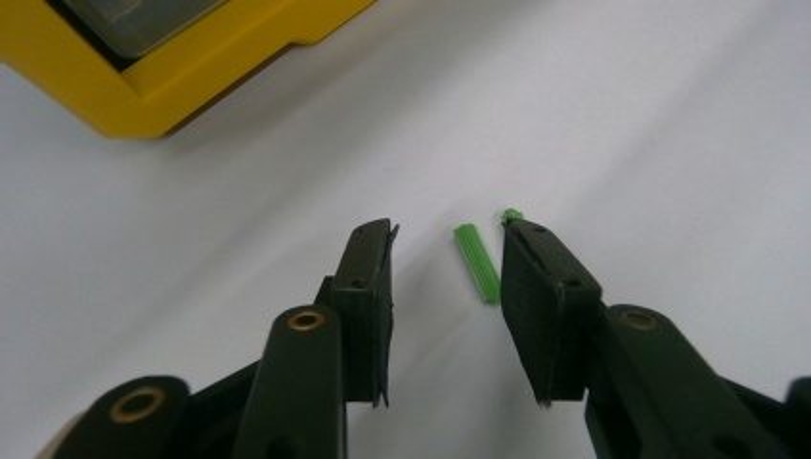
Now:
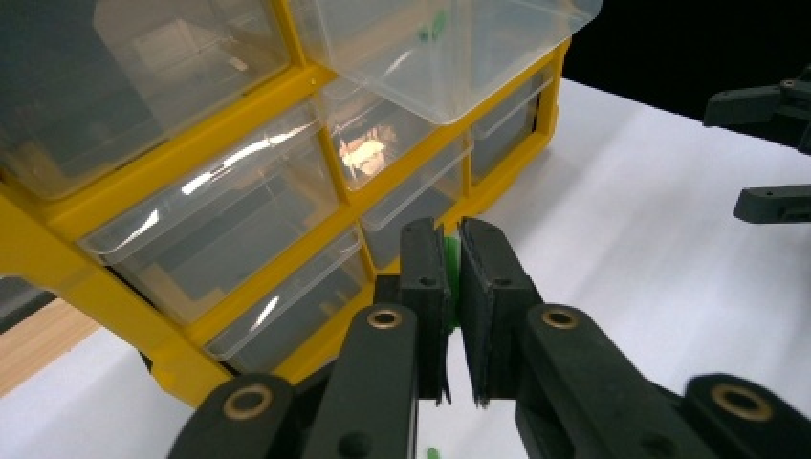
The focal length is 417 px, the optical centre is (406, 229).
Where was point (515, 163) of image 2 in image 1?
out of view
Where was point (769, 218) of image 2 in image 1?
out of view
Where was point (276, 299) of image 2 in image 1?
out of view
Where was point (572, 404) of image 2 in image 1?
on the gripper
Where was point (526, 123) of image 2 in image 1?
out of view
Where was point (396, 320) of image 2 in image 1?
on the gripper
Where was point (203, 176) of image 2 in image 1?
out of view
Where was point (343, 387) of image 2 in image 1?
on the gripper
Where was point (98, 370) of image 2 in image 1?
out of view
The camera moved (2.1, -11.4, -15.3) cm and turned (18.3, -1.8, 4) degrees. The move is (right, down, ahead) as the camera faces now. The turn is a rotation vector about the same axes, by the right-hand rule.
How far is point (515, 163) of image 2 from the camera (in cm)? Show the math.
Same point in image 1: out of view, so can't triangulate
Depth by eye ≈ 41.2 cm
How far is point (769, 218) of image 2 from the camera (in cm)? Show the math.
Same point in image 1: out of view, so can't triangulate
Depth by eye ≈ 23.6 cm
